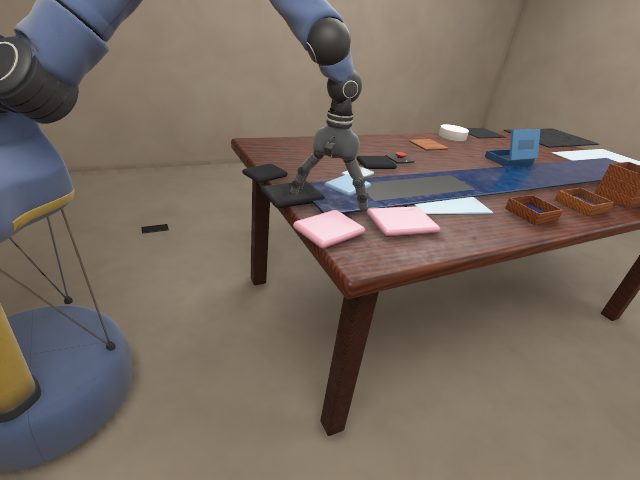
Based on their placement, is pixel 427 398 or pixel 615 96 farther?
pixel 615 96

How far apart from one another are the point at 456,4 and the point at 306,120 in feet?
5.791

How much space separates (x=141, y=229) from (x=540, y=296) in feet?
7.795

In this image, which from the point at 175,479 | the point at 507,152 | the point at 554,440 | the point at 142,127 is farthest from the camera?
the point at 142,127

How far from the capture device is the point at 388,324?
1.805m

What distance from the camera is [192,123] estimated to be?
118.64 inches

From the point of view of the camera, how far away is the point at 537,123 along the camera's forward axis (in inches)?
150.61

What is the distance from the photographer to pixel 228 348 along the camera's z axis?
1.573 metres

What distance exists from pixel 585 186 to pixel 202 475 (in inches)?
71.41

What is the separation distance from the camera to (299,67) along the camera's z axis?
3.149 m

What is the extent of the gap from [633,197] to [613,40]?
104.69 inches

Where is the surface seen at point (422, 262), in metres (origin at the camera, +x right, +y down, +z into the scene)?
(0.258, 0.057, 0.940)

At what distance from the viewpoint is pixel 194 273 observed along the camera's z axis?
1967mm

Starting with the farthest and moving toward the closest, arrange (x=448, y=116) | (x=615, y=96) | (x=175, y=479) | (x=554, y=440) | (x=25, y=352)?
(x=448, y=116)
(x=615, y=96)
(x=554, y=440)
(x=25, y=352)
(x=175, y=479)

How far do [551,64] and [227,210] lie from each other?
340.4cm

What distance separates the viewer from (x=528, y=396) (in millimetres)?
1537

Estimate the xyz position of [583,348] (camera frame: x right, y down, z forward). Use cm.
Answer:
(127.8, 52.6, 181.5)

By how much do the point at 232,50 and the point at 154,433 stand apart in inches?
104.34

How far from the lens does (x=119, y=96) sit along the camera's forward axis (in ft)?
8.867

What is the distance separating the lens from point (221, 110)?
3.058m

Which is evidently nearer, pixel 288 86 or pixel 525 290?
pixel 525 290

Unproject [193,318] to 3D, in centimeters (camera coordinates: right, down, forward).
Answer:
(-57.3, 35.6, 169.5)

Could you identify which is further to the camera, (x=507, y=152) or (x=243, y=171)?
(x=507, y=152)
